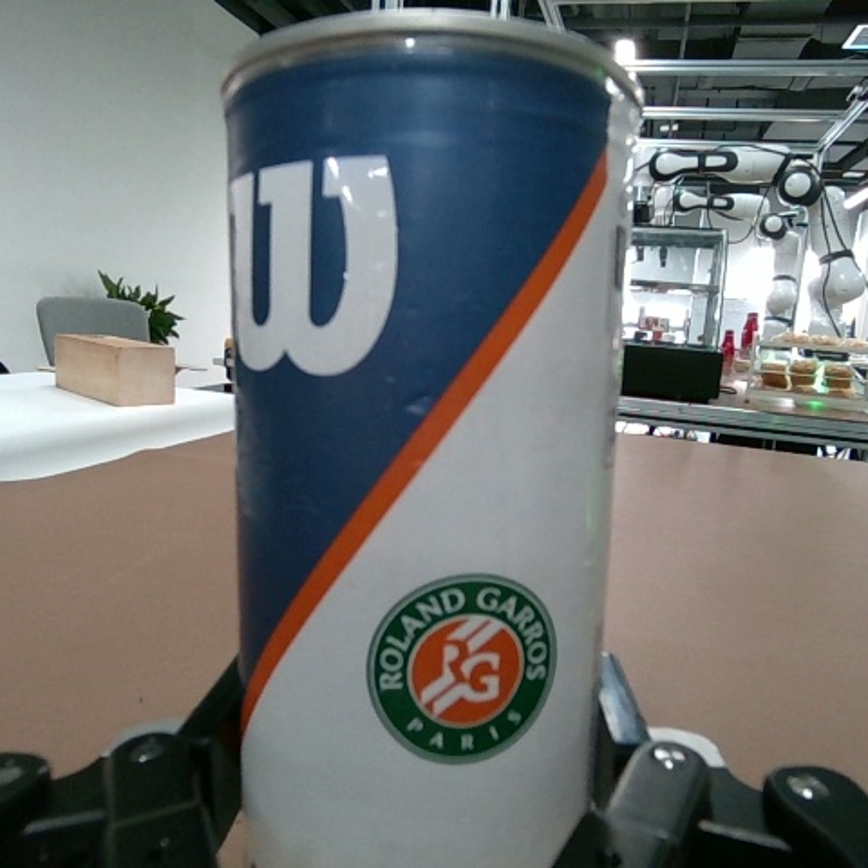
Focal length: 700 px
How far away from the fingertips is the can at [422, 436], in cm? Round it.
around 9 centimeters

